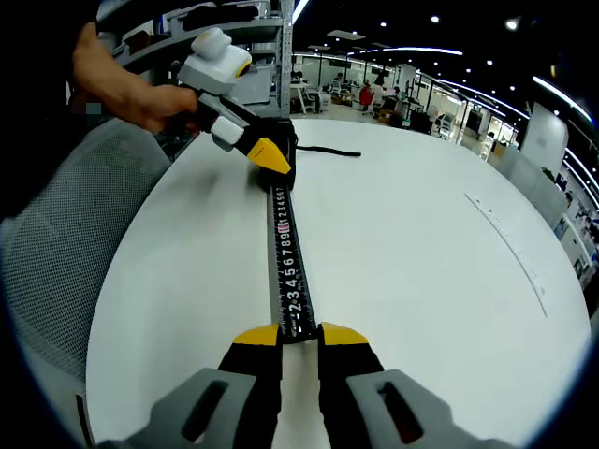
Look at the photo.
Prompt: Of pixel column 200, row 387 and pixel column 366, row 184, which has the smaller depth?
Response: Pixel column 200, row 387.

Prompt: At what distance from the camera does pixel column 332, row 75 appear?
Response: Roughly 175.1 in.

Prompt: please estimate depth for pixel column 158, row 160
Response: Roughly 12.0 in.

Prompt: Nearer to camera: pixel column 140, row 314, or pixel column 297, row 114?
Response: Pixel column 140, row 314.

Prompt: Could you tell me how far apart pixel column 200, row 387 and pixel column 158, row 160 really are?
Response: Roughly 16.3 in.

